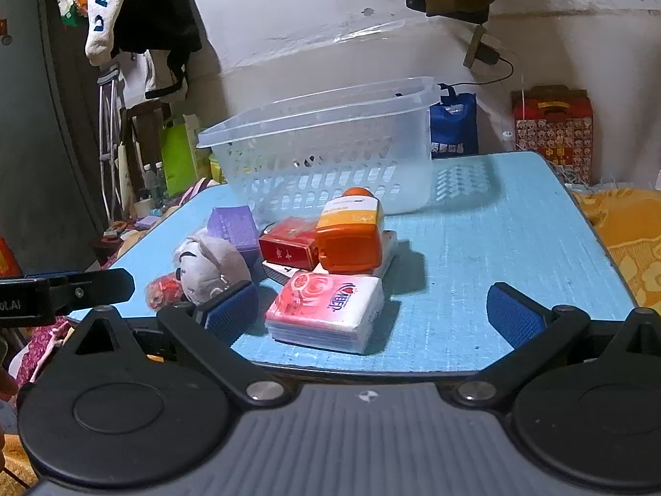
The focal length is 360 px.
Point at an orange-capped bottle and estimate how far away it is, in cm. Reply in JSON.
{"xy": [349, 226], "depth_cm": 24.8}
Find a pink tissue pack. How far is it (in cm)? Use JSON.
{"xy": [325, 311], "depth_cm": 22.4}
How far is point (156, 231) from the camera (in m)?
0.478
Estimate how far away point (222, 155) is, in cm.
39.3
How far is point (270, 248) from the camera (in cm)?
30.1
